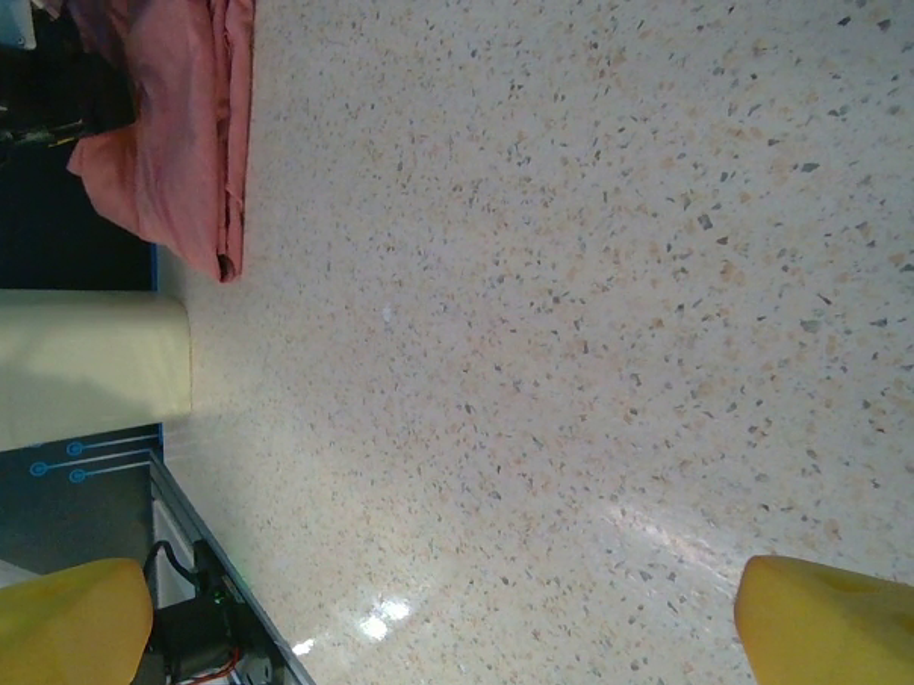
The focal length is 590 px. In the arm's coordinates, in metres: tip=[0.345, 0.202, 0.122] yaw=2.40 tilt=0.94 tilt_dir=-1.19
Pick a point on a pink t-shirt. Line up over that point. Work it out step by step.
Pink t-shirt: pixel (173, 136)
Spot straight below the gripper: (755, 466)
Gap right in the picture ≈ -0.404 m
Gap up in the picture ≈ 0.174 m
Picture right, in the arm's axes = (cos(yaw), sin(yaw)) = (cos(2.40), sin(2.40)) = (-0.737, 0.675)
Picture up, in the arm's axes = (-sin(yaw), cos(yaw)) = (-0.675, -0.737)
Move = gap right × picture right + gap up × picture up = -0.404 × (-0.737, 0.675) + 0.174 × (-0.675, -0.737) = (0.180, -0.401) m
Goal = tip + move = (0.345, 0.202) + (0.180, -0.401) = (0.525, -0.199) m
Length of the move = √(0.180² + (-0.401)²) = 0.440 m
Lined up before moving (within 0.02 m)? 0.440 ≥ 0.02, so no
